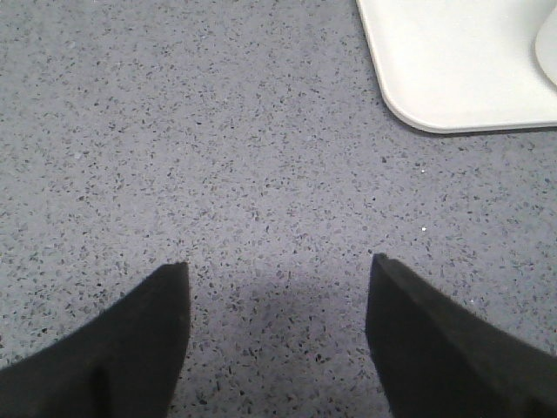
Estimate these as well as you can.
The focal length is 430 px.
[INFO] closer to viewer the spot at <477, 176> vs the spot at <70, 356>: the spot at <70, 356>
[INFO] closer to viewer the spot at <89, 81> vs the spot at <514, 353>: the spot at <514, 353>
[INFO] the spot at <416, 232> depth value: 23.6 cm
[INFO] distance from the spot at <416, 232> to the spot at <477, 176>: 5.6 cm
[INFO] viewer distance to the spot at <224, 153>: 25.2 cm
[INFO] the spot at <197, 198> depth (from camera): 23.8 cm
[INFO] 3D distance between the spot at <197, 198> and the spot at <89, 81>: 11.0 cm
